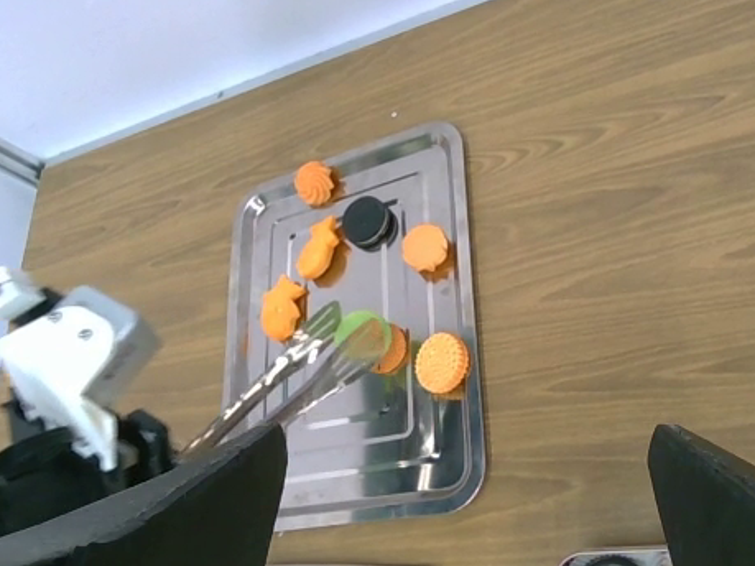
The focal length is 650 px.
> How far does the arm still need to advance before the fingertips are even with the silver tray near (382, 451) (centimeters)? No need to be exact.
approx. 21cm
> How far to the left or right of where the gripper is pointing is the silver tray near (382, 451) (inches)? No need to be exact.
left by 3in
